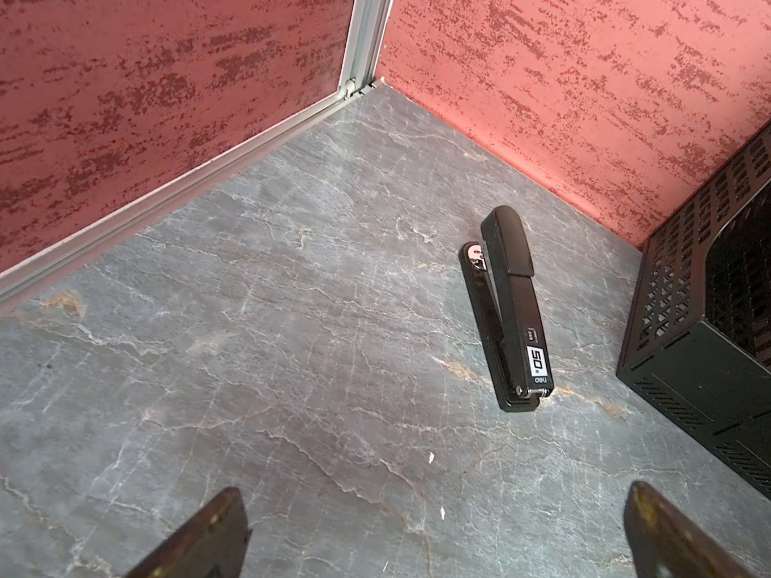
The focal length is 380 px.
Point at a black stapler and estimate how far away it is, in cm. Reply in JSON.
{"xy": [497, 265], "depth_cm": 30.0}
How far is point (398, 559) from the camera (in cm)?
20.0
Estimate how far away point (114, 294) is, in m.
0.222
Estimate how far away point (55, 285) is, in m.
0.213
